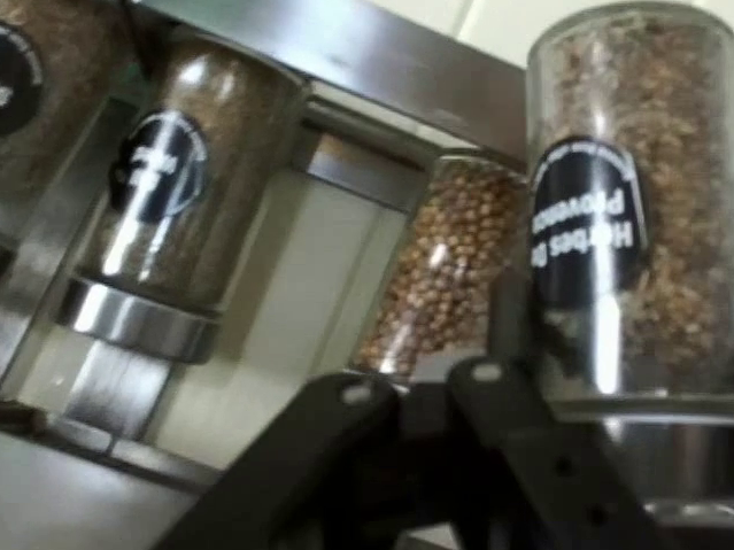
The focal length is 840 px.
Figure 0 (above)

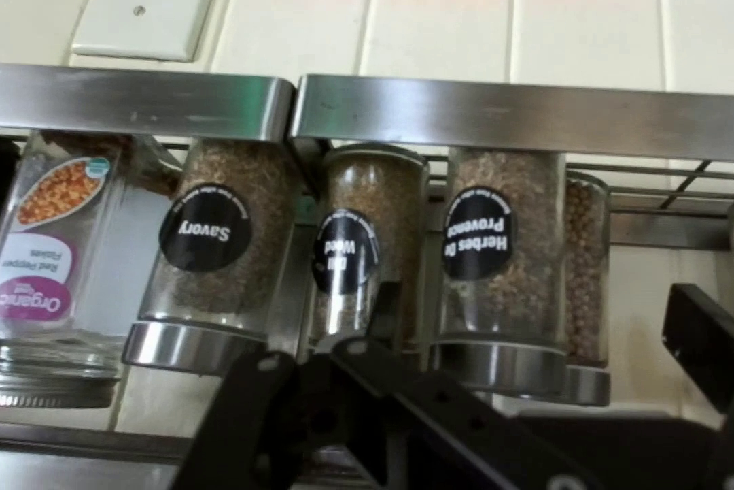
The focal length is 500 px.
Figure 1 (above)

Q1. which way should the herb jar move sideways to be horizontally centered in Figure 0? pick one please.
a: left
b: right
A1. a

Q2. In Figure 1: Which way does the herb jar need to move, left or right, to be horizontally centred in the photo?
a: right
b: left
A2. a

